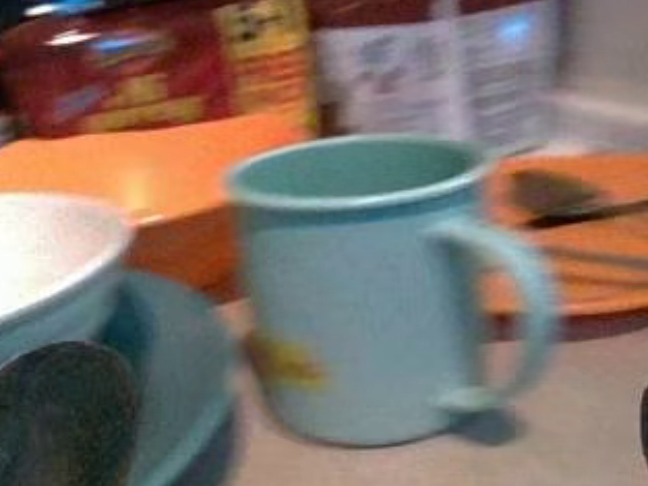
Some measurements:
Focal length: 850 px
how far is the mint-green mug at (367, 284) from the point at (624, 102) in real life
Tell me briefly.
The estimated distance from the mint-green mug at (367, 284) to the point at (624, 102) is 34 cm.

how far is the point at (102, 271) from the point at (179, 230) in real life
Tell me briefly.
The estimated distance from the point at (102, 271) to the point at (179, 230) is 10 cm.

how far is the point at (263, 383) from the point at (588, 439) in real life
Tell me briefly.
The estimated distance from the point at (263, 383) to the point at (588, 439) is 10 cm.

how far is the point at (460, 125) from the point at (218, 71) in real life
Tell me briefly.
The estimated distance from the point at (460, 125) to the point at (218, 71) is 15 cm.

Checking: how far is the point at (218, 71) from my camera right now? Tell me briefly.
The point at (218, 71) lies at roughly 50 cm from the camera.

